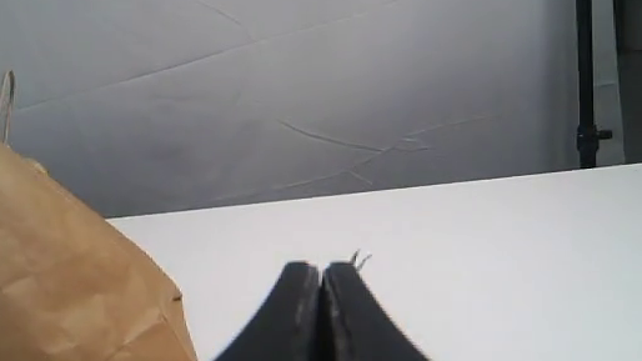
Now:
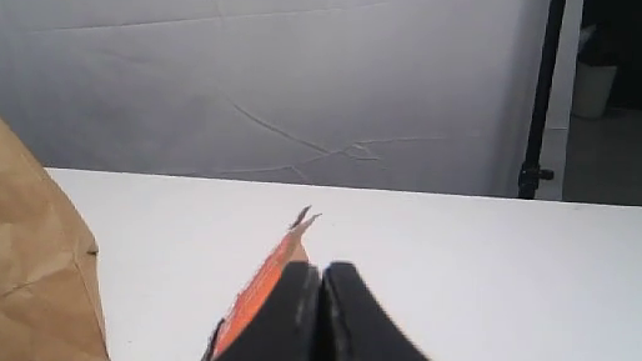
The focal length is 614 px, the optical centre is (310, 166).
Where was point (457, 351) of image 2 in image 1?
[532, 340]
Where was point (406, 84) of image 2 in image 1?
[444, 71]
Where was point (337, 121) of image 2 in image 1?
[383, 120]
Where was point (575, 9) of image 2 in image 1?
out of view
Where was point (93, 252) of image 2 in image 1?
[177, 298]
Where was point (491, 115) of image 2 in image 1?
[535, 85]
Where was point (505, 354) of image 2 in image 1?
[579, 335]
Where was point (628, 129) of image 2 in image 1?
out of view
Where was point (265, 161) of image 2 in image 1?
[320, 170]
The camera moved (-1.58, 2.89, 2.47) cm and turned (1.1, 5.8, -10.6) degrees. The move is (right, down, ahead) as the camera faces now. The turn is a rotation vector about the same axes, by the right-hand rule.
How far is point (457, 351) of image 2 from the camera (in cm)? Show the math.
Same point in image 1: (532, 340)
Lens distortion: small
Corrected for the turn = (532, 340) rotated by (-1.1, -5.8, 10.6) degrees = (430, 379)
Disparity in y = 379 - 351 = 28 px
Pixels from centre = 379 - 166 = 213 px
Depth = (focal length * move down - pixels from centre * move ahead) / disparity = (614 * 2.89 - 213 * 2.47) / 28 = (1774.46 - 526.11) / 28 = 1248.35 / 28 = 44.6 cm
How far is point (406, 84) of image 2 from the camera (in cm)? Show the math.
Same point in image 1: (444, 71)
Lens distortion: small
Corrected for the turn = (444, 71) rotated by (-1.1, -5.8, 10.6) degrees = (394, 105)
Disparity in y = 105 - 84 = 21 px
Pixels from centre = 105 - 166 = -61 px
Depth = (focal length * move down - pixels from centre * move ahead) / disparity = (614 * 2.89 - (-61) * 2.47) / 21 = (1774.46 - (-150.67)) / 21 = 1925.13 / 21 = 91.7 cm
